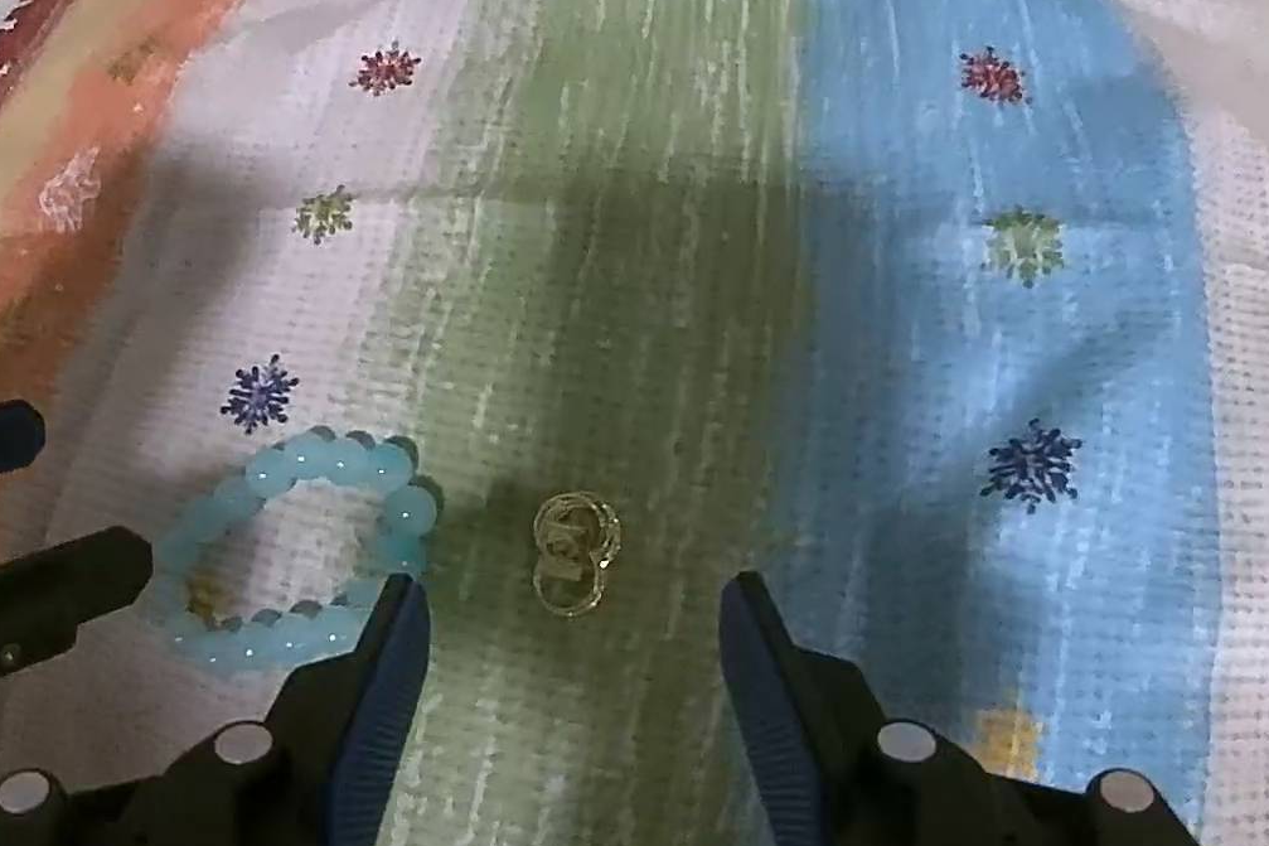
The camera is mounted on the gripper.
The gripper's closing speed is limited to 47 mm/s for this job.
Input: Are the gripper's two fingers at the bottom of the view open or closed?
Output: The two fingers are open, with a gap between them.
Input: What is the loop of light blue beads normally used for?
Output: It is normally worn around the wrist as jewellery.
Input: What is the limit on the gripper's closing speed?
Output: 47 mm/s
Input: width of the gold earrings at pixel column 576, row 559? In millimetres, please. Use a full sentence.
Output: The true width of the gold earrings at pixel column 576, row 559 is 17mm.
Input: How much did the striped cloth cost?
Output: Can't tell from the photo.
